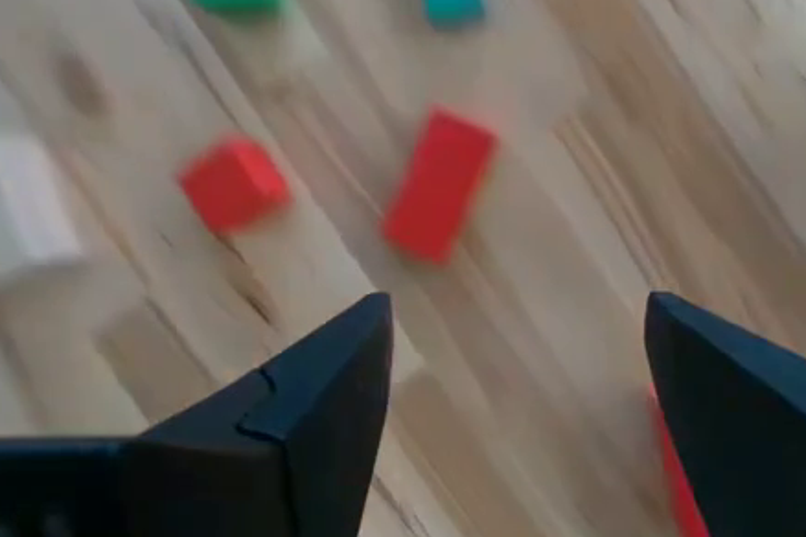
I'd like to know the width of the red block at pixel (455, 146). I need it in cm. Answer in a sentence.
That'd be about 3.0 cm.
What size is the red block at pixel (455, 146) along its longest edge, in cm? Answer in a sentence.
It measures roughly 6.2 cm.
